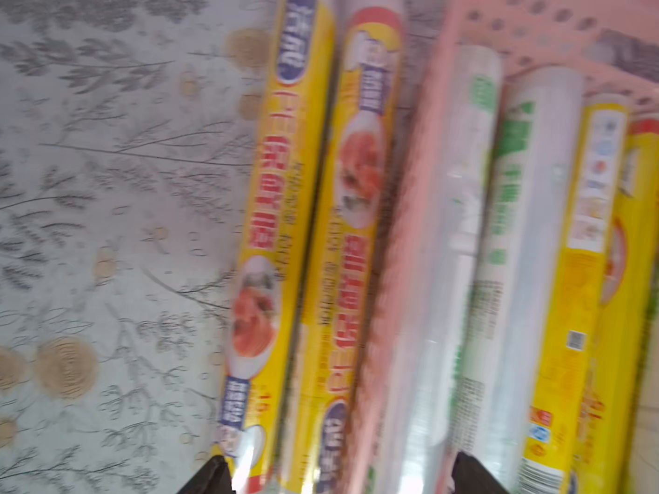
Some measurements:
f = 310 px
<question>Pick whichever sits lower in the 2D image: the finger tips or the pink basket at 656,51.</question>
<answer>the finger tips</answer>
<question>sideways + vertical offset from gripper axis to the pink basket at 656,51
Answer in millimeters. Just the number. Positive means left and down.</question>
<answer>(-180, -122)</answer>
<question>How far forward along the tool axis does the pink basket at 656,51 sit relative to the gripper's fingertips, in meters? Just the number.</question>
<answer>0.159</answer>
